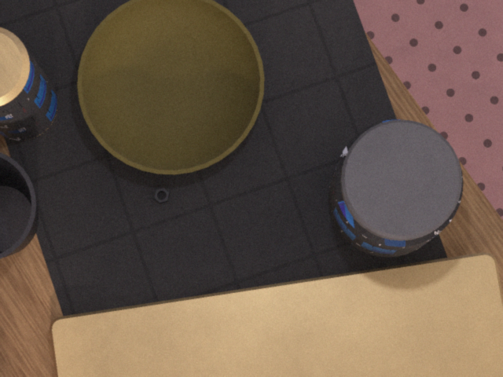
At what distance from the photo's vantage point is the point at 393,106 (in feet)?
3.327

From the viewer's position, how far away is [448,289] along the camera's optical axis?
38.77 inches

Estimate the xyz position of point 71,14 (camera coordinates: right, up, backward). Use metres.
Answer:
(-0.131, 0.126, -1.023)

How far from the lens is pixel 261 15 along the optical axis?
40.26 inches

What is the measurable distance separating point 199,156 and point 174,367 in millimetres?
148

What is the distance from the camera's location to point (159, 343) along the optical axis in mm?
981

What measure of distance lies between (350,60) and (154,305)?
22.6 cm

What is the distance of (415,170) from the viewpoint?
35.24 inches

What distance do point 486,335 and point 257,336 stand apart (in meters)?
0.159

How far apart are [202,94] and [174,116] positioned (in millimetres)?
26

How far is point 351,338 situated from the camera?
98.1 cm

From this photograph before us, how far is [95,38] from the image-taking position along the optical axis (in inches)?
38.82

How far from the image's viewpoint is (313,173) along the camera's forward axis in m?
1.008

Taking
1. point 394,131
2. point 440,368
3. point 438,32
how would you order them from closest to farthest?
1. point 394,131
2. point 440,368
3. point 438,32

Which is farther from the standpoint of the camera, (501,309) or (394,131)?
(501,309)

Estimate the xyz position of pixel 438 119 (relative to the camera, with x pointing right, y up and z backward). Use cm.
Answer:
(25.0, 9.2, -188.7)

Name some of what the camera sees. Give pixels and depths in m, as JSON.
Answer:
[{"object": "jar", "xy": [394, 188], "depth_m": 0.894}]

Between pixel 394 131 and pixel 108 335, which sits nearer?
pixel 394 131
